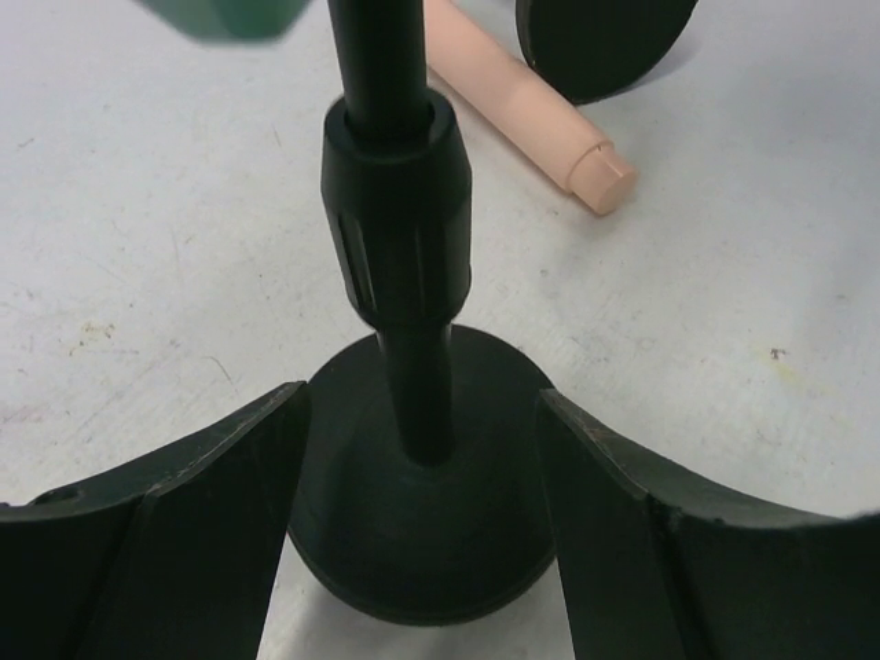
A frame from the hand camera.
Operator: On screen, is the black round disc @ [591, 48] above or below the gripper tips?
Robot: above
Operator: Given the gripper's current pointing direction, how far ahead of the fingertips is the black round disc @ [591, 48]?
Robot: 0.216 meters
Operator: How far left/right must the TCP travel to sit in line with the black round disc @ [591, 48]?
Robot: right 0.083 meters
